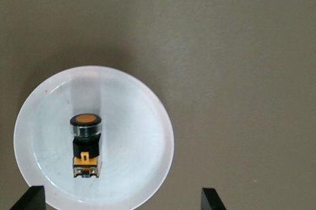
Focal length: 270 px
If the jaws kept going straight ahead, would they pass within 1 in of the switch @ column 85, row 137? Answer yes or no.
No.
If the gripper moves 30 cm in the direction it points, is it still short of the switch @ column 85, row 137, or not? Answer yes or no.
No.
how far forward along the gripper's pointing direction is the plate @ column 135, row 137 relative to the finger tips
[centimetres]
15.8
